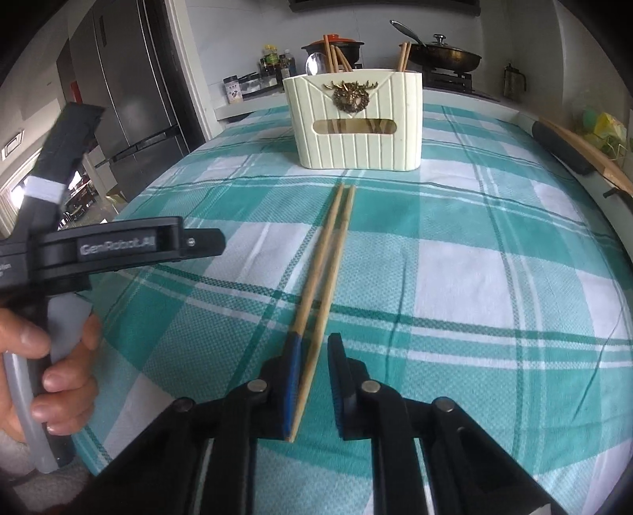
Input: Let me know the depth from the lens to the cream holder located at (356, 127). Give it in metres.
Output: About 0.240 m
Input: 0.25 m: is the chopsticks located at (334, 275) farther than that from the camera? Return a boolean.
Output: False
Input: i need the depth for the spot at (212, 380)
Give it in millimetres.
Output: About 133 mm
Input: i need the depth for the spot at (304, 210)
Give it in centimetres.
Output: About 23.7 cm
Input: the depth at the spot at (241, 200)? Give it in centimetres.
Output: About 27.5 cm
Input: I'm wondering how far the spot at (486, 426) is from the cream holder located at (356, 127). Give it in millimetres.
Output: About 297 mm
